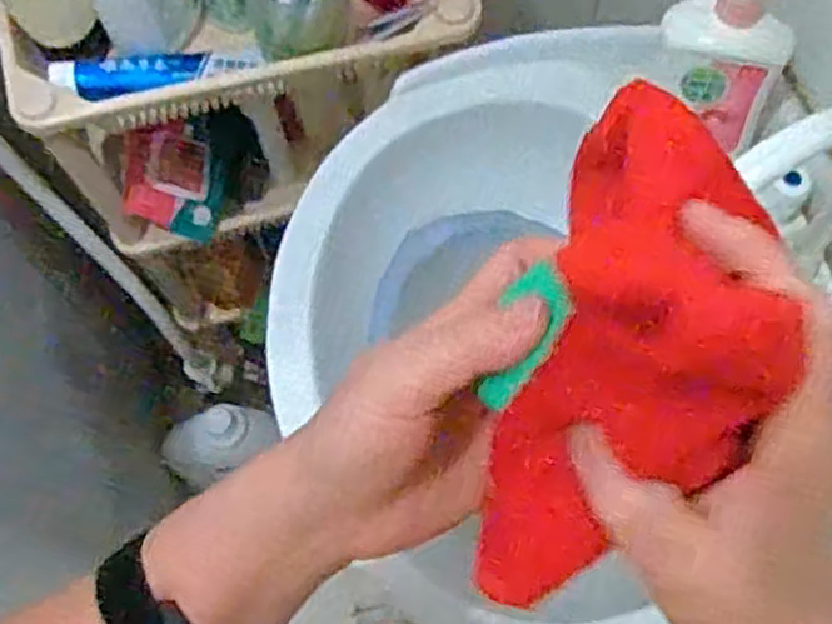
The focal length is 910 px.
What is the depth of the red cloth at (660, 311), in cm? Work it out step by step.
Edges: (711, 133), (489, 600)
True size ~ 14.5 cm
Size in the image = sqrt((711 - 489)**2 + (600 - 133)**2) = 517 px
Distance = focal length * true size / size in the image = 910 * 14.5 / 517 = 25.5 cm
